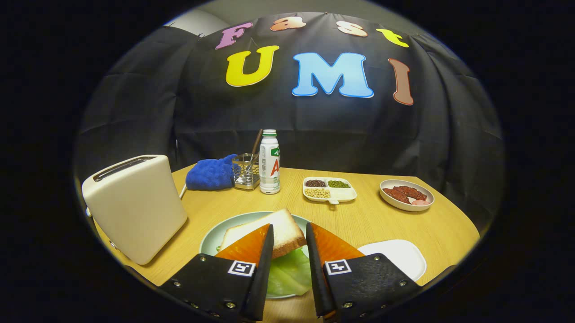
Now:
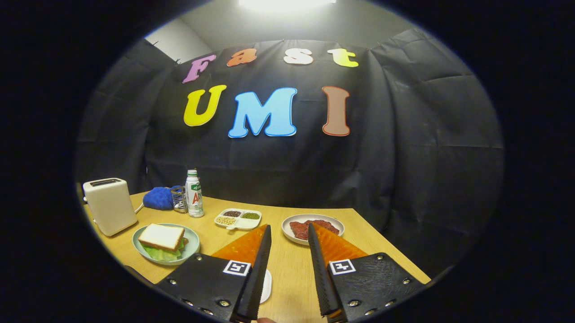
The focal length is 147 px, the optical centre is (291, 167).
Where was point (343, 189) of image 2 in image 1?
[407, 157]
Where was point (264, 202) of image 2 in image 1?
[336, 169]
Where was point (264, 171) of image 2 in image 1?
[339, 134]
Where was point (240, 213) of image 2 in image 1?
[323, 182]
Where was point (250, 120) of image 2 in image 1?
[319, 78]
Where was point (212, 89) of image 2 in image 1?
[261, 50]
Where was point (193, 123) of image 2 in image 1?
[241, 83]
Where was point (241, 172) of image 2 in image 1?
[311, 136]
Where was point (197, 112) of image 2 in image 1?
[245, 72]
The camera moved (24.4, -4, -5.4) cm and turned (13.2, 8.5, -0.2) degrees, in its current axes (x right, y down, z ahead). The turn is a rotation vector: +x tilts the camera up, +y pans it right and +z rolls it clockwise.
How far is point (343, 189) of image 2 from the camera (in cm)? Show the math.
In image 1: (407, 157)
Lens distortion: too large to triangulate
Depth: about 71.5 cm
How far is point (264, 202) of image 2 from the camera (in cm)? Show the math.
In image 1: (336, 169)
Lens distortion: too large to triangulate
Depth: about 70.8 cm
